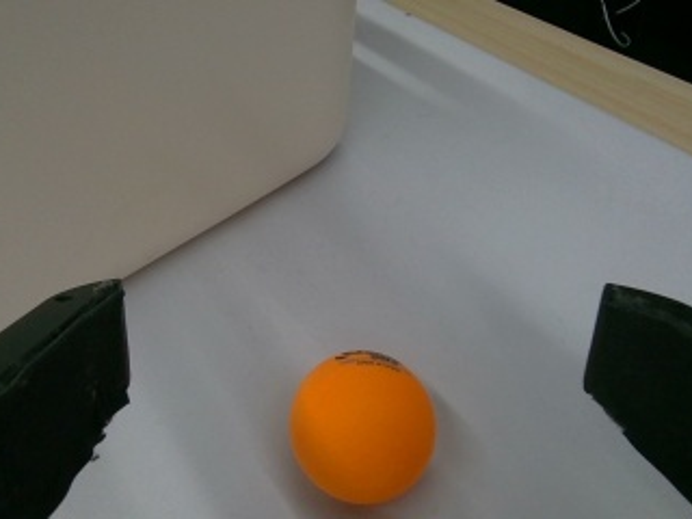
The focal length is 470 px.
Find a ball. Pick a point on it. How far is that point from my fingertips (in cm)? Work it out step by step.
Where the fingertips would meet: at (345, 286), depth ≈ 11.2 cm
Ball: at (364, 427), depth ≈ 11.7 cm
Ahead = object depth - fingertip depth = 11.7 - 11.2 = 0.5 cm
Right of the fingertips ≈ 0.5 cm
Down from the fingertips ≈ 3.5 cm
Distance = √(ahead² + right² + down²) = √(0.5² + 0.5² + 3.5²) = 3.6 cm
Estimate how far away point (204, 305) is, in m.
0.18
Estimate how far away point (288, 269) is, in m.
0.19
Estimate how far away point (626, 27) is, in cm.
114.7
